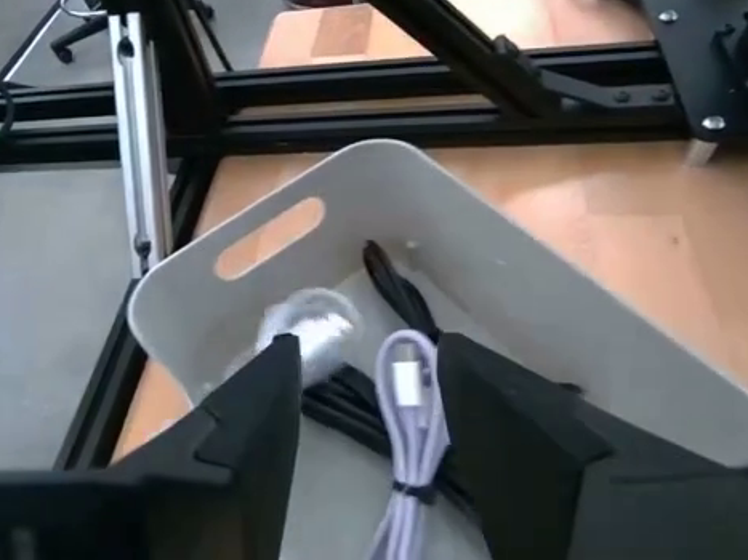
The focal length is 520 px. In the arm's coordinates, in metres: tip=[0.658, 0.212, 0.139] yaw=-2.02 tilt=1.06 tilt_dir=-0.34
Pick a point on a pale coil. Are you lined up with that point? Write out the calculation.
Pale coil: pixel (311, 324)
Spot straight below the gripper: (417, 511)
Error right in the picture ≈ -0.038 m
Error up in the picture ≈ 0.077 m
Picture right, in the arm's axes = (cos(yaw), sin(yaw)) = (cos(-2.02), sin(-2.02)) = (-0.434, -0.901)
Picture up, in the arm's axes = (-sin(yaw), cos(yaw)) = (0.901, -0.434)
Move = error right · picture right + error up · picture up = -0.038 · (-0.434, -0.901) + 0.077 · (0.901, -0.434) = (0.086, 0.001) m
New position = tip + move = (0.658, 0.212) + (0.086, 0.001) = (0.744, 0.213) m
Length of the move = √(0.086² + 0.001²) = 0.086 m
Lined up (within 0.02 m)? 0.086 ≥ 0.02, so no
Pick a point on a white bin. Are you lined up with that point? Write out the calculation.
White bin: pixel (521, 288)
Spot straight below the gripper: (417, 511)
Error right in the picture ≈ 0.050 m
Error up in the picture ≈ 0.067 m
Picture right, in the arm's axes = (cos(yaw), sin(yaw)) = (cos(-2.02), sin(-2.02)) = (-0.434, -0.901)
Picture up, in the arm's axes = (-sin(yaw), cos(yaw)) = (0.901, -0.434)
Move = error right · picture right + error up · picture up = 0.050 · (-0.434, -0.901) + 0.067 · (0.901, -0.434) = (0.039, -0.074) m
New position = tip + move = (0.658, 0.212) + (0.039, -0.074) = (0.697, 0.138) m
Length of the move = √(0.039² + (-0.074)²) = 0.084 m
Lined up (within 0.02 m)? 0.084 ≥ 0.02, so no
